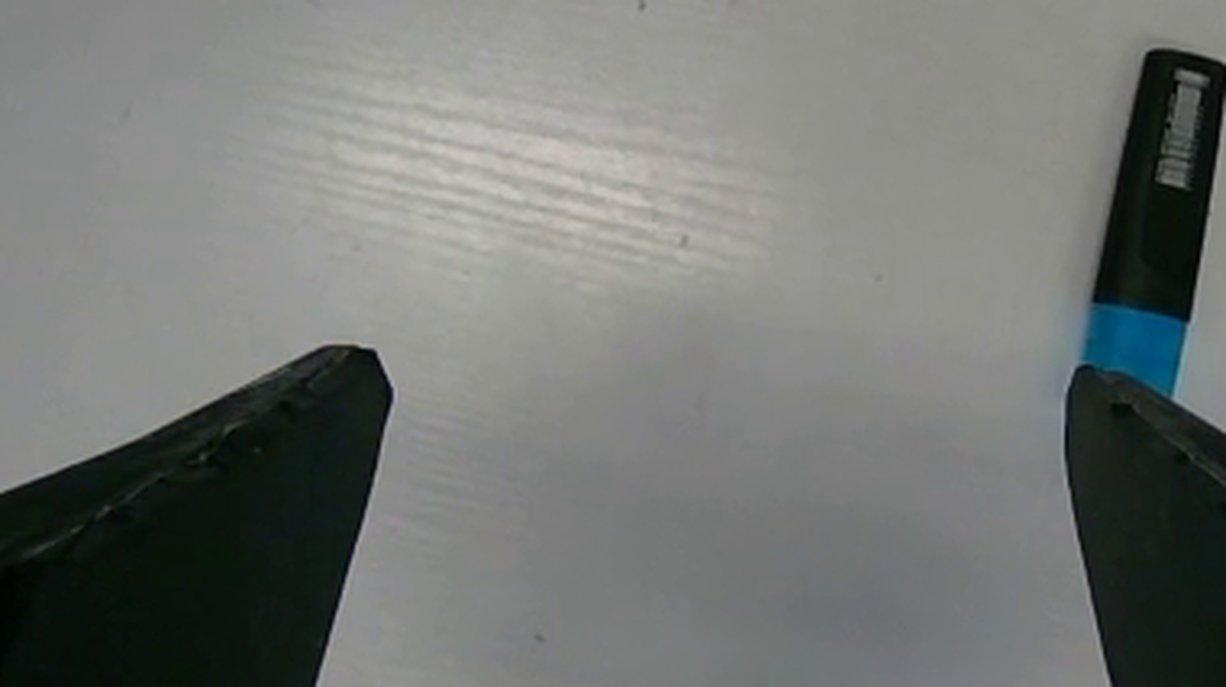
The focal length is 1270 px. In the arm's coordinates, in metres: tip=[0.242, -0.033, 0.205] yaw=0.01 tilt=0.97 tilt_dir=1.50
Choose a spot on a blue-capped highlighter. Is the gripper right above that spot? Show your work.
Blue-capped highlighter: pixel (1156, 214)
Going straight down, the gripper lands at: (670, 364)
Error right in the image ~ 0.129 m
Error up in the image ~ 0.041 m
Image right, in the arm's axes = (cos(yaw), sin(yaw)) = (cos(0.01), sin(0.01)) = (1.000, 0.010)
Image up, in the arm's axes = (-sin(yaw), cos(yaw)) = (-0.010, 1.000)
Move = error right * image right + error up * image up = 0.129 * (1.000, 0.010) + 0.041 * (-0.010, 1.000) = (0.129, 0.042) m
Goal = tip + move = (0.242, -0.033) + (0.129, 0.042) = (0.371, 0.009) m
Distance to move = sqrt(0.129**2 + 0.042**2) = 0.136 m
Lined up (within 0.02 m)? 0.136 >= 0.02, so no
